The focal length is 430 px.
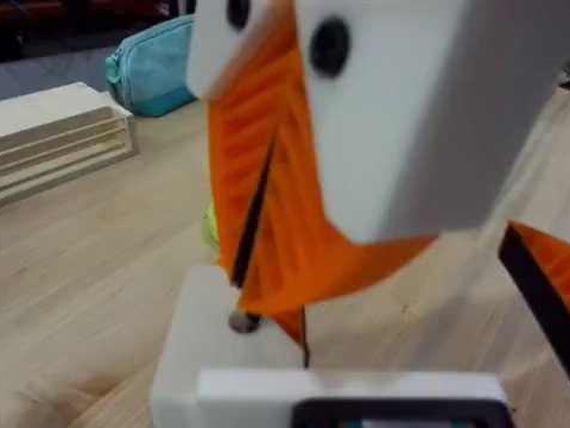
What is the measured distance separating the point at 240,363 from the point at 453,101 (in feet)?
0.281

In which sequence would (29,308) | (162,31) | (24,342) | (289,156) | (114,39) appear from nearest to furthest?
(289,156) < (24,342) < (29,308) < (162,31) < (114,39)

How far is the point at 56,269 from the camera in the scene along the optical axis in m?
0.375

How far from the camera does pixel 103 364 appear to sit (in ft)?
1.017

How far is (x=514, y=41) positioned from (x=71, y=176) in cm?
48.2

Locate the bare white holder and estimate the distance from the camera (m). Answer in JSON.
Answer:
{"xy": [204, 333], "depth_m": 0.133}

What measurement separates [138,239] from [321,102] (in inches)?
14.06

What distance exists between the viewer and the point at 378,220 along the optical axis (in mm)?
79

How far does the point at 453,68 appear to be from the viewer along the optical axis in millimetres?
68

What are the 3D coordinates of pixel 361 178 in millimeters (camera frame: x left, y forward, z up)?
(-14, 80, 7)

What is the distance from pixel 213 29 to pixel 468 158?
0.281 ft

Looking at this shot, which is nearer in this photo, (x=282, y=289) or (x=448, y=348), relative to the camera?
(x=282, y=289)

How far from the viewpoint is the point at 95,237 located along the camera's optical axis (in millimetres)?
410

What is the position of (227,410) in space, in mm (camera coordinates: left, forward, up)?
(12, 94, -43)

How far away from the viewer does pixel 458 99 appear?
7.2 centimetres

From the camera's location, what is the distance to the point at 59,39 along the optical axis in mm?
1470

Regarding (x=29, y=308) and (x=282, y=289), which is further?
(x=29, y=308)

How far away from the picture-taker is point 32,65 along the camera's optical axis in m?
1.427
